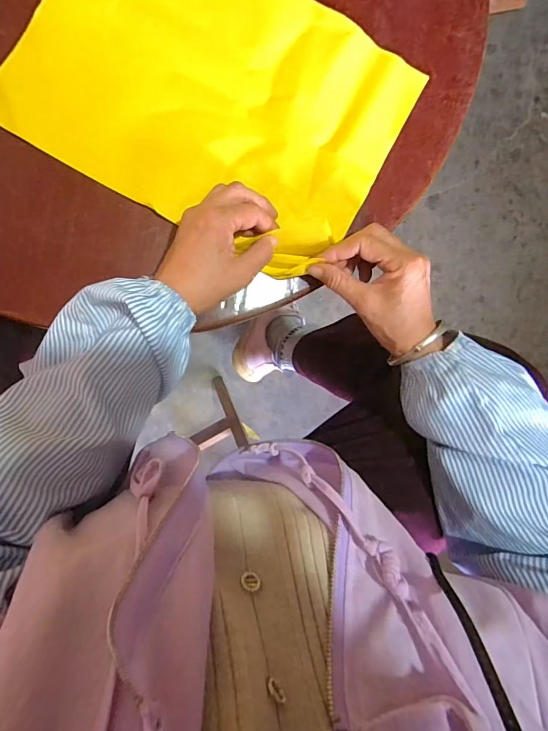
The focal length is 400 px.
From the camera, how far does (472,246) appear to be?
100.6cm

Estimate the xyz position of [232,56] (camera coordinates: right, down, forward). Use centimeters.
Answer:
(-4.4, -30.9, 36.8)

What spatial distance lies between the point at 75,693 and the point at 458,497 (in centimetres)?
31.0

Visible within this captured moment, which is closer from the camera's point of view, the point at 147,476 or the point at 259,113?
the point at 147,476

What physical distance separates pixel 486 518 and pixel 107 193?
433mm

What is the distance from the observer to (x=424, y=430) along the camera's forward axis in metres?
0.371

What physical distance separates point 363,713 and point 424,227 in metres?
0.972

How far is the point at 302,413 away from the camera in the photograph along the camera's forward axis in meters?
0.939

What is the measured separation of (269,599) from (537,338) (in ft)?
3.673

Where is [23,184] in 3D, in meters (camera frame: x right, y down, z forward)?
(-0.234, -0.168, 0.337)

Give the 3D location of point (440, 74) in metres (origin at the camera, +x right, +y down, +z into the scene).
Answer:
(0.172, -0.310, 0.414)

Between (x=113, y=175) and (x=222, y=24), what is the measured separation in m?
0.187

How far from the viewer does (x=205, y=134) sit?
370 mm

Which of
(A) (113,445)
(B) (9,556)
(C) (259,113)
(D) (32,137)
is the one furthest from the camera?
(C) (259,113)

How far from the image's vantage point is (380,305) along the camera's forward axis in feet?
1.195

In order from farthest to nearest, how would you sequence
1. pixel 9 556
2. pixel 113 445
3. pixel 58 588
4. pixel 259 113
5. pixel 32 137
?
pixel 259 113 > pixel 32 137 > pixel 113 445 > pixel 9 556 > pixel 58 588

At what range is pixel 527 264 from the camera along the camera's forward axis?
106.4 cm

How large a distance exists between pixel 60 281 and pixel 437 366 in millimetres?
348

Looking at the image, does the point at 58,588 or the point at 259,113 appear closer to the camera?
the point at 58,588

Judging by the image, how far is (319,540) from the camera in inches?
10.21

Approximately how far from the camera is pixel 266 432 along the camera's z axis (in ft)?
3.047

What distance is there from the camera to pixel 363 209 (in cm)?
41.1
